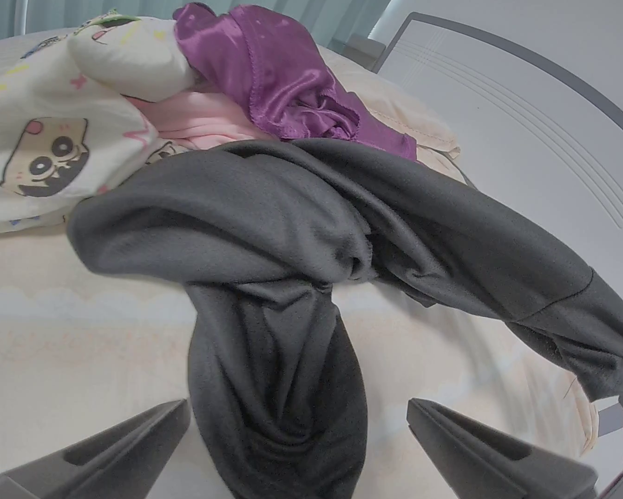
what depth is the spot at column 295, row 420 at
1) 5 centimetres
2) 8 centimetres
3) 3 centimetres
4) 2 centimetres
2) 8 centimetres
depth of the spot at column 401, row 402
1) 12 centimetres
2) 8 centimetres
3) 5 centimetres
1) 12 centimetres
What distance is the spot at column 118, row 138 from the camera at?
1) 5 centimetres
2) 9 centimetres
2) 9 centimetres
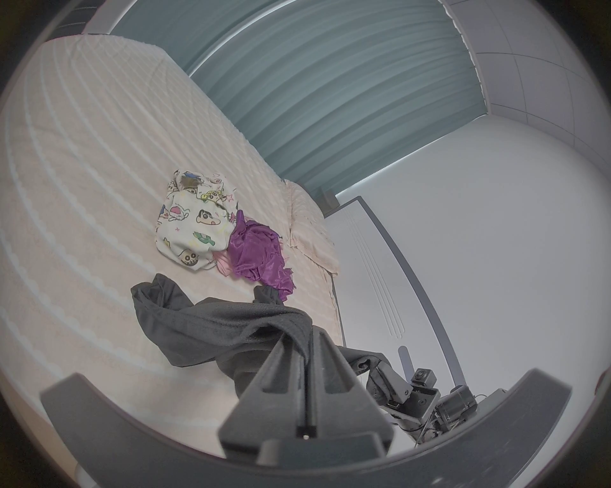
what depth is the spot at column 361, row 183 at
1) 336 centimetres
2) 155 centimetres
2) 155 centimetres
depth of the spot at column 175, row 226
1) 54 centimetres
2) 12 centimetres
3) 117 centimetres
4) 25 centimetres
4) 25 centimetres
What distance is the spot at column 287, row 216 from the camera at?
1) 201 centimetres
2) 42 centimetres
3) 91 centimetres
3) 91 centimetres
